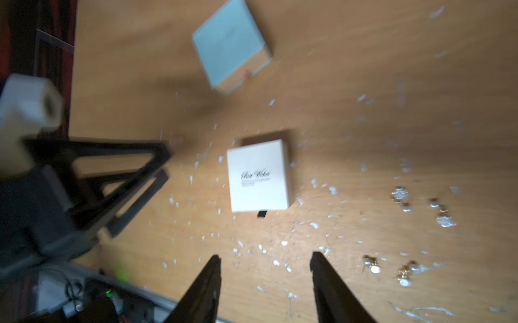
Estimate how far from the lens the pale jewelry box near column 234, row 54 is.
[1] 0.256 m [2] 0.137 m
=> 1
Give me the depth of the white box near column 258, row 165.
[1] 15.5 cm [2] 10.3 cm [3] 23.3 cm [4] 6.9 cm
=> 3
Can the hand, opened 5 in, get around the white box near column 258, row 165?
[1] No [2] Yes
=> 2
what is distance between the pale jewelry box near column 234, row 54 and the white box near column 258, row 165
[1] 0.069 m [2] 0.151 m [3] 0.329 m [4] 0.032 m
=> 2
